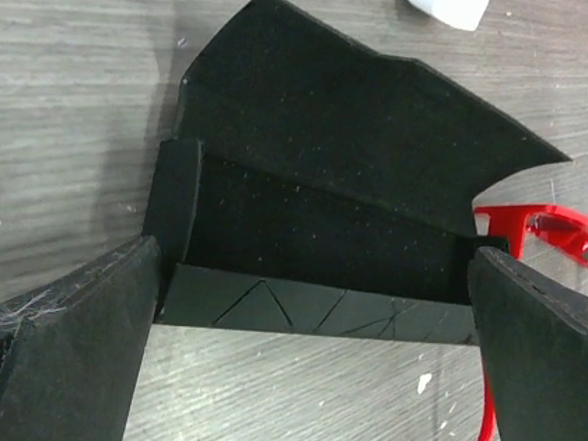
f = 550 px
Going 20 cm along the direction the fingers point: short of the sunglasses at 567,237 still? no
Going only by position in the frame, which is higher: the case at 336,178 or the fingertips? the case at 336,178
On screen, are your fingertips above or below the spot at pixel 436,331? above
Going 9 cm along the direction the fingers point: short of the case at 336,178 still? no
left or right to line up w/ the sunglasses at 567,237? right
